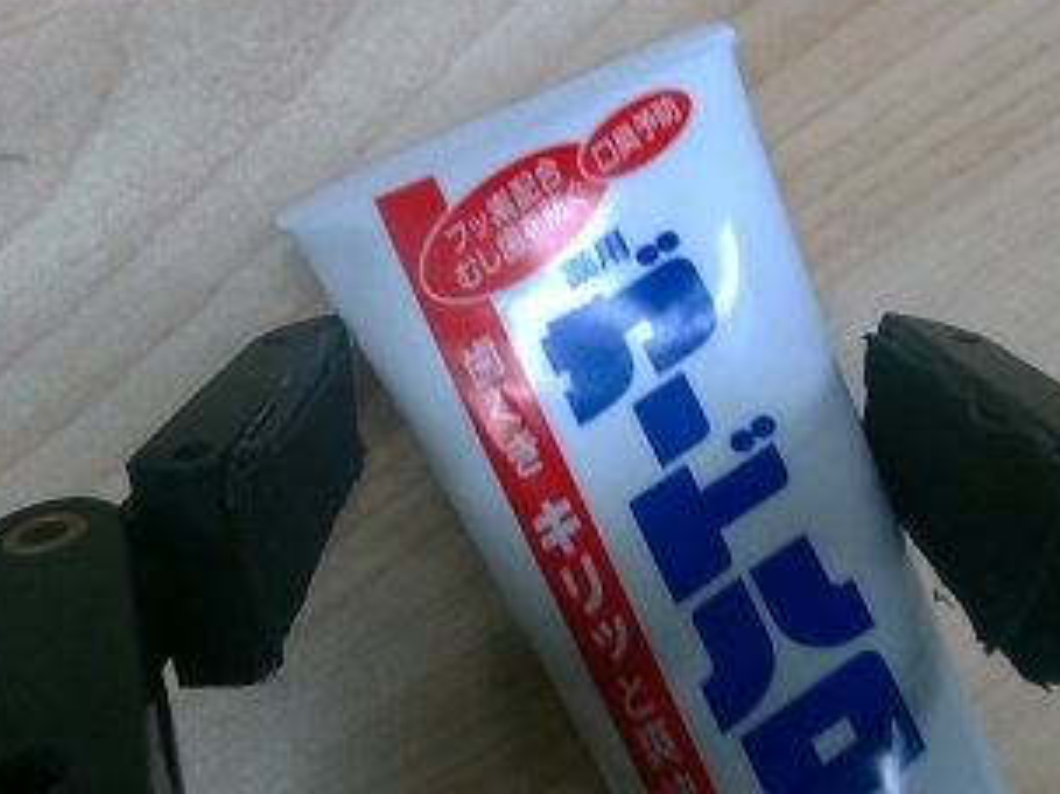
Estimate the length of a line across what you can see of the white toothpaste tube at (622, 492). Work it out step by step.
True size ≈ 4.5 cm
Opposite edges: (478, 544), (853, 409)
Size in pixels = √((853 − 478)² + (544 − 409)²) = 399 px
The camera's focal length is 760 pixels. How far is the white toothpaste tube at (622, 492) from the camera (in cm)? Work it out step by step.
Distance = focal length × true size ÷ size in pixels = 760 × 4.5 ÷ 399 = 8.6 cm
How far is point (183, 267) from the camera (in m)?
0.102
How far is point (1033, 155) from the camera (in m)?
0.114
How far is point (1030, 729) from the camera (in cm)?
11.6
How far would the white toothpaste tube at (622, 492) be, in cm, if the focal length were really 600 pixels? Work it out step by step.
Distance = focal length × true size ÷ size in pixels = 600 × 4.5 ÷ 399 = 6.8 cm
